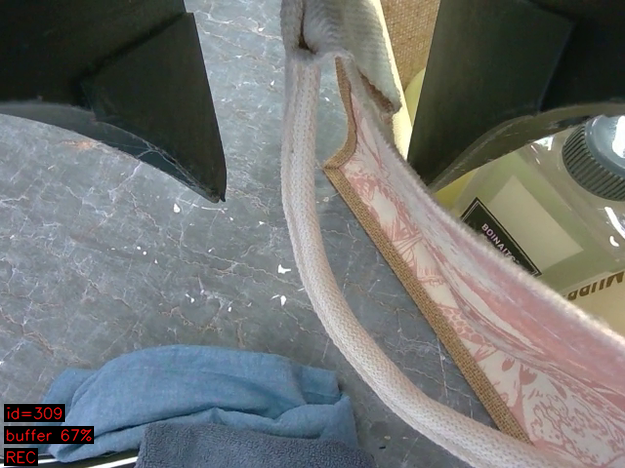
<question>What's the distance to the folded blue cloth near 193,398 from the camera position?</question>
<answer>24.0 centimetres.</answer>
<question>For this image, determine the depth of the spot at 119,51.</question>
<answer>7.0 centimetres.</answer>
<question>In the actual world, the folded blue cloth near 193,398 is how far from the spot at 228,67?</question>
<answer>32.0 centimetres.</answer>
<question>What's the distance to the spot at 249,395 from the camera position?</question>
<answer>24.9 centimetres.</answer>
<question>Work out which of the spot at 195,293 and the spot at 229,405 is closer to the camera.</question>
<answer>The spot at 229,405.</answer>
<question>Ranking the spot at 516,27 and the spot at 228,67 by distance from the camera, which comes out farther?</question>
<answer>The spot at 228,67.</answer>
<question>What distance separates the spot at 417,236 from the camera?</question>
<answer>30.6 centimetres.</answer>
